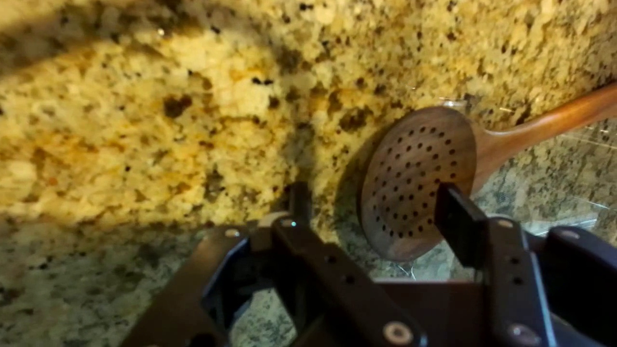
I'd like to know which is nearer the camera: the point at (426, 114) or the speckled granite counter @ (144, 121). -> the speckled granite counter @ (144, 121)
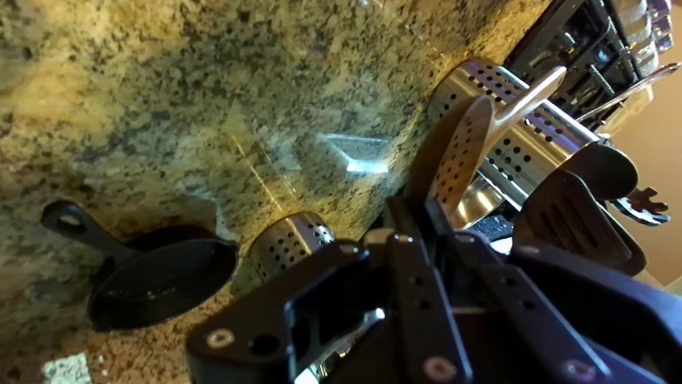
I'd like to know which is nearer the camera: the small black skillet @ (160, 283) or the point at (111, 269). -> the point at (111, 269)
